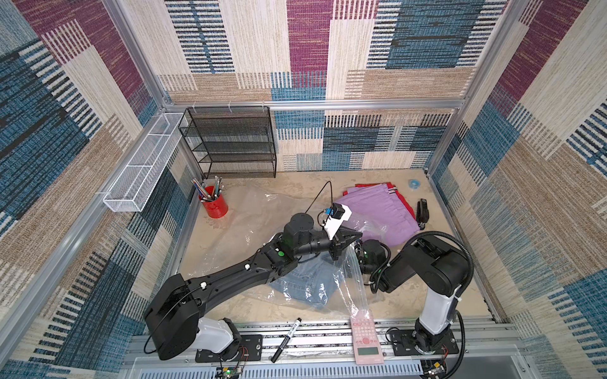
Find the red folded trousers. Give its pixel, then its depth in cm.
(390, 187), 111.2 cm
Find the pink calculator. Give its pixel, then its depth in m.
(367, 347), 0.738 m
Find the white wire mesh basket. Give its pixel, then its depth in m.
(133, 187), 0.725 m
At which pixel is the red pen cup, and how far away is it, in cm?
(216, 207), 101.5 cm
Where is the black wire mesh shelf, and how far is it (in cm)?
(230, 141), 111.8 cm
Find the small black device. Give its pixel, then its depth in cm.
(422, 217), 100.1 cm
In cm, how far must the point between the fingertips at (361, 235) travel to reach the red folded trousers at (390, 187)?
51.7
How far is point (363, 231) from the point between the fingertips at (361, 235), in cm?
1.3
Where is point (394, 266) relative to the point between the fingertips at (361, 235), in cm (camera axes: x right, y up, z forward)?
8.8, -8.4, -1.2
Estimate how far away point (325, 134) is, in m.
1.104
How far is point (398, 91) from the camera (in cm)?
94.0
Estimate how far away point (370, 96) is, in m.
0.957
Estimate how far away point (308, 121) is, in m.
1.051
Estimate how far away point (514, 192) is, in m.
0.761
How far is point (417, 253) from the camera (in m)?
0.550
